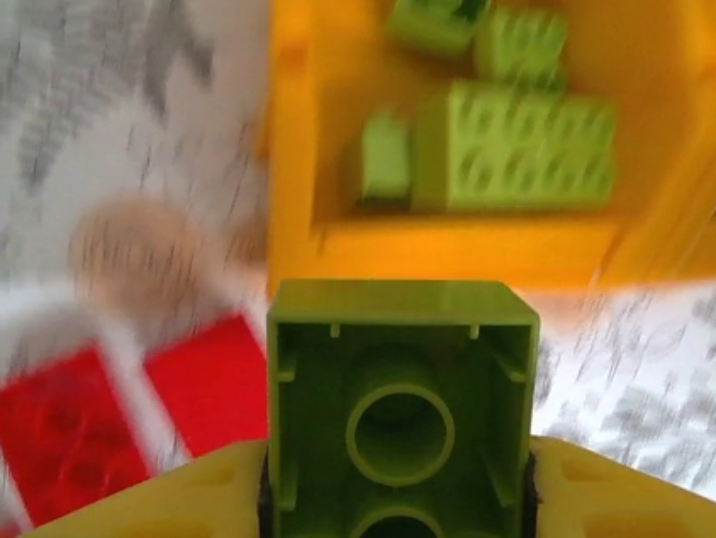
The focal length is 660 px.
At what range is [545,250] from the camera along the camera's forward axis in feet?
0.648

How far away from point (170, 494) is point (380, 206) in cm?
14.1

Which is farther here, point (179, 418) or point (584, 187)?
point (584, 187)

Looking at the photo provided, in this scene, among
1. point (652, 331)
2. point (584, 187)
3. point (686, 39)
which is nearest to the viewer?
point (686, 39)

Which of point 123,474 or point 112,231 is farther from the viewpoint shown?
point 112,231

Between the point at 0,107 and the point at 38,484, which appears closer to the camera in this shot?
the point at 38,484

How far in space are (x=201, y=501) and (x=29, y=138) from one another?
17.0 cm

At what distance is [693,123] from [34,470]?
20.1 centimetres

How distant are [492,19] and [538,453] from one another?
16.5cm

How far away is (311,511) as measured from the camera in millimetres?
85

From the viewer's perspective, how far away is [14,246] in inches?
7.97

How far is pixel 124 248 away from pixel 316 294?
0.463ft

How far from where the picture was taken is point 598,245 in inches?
7.88

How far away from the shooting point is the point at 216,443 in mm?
179

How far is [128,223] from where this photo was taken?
0.210 m

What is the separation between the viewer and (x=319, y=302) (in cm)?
8.2

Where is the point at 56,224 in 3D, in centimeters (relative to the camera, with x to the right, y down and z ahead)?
(-9.3, -1.4, 20.6)

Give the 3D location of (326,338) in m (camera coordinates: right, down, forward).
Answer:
(-0.004, 0.009, 0.086)

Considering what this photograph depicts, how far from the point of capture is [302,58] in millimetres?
147

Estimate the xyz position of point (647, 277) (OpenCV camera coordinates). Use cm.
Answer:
(9.1, 0.3, 20.6)

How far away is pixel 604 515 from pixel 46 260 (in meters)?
0.183

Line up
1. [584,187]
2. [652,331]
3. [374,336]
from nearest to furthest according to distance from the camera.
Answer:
[374,336]
[584,187]
[652,331]

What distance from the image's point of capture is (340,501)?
0.284ft
